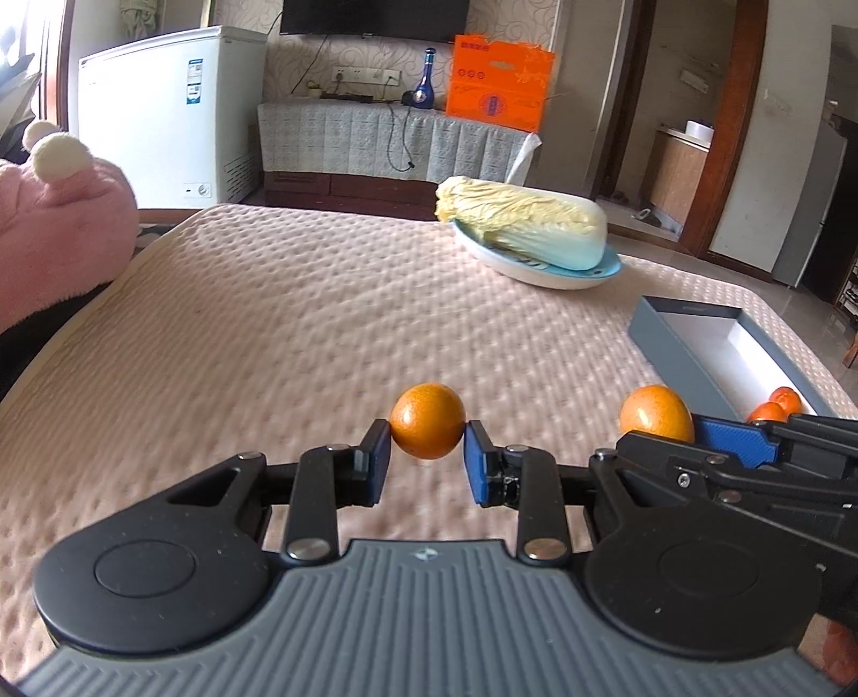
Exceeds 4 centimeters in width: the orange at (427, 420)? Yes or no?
No.
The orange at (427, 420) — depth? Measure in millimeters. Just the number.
148
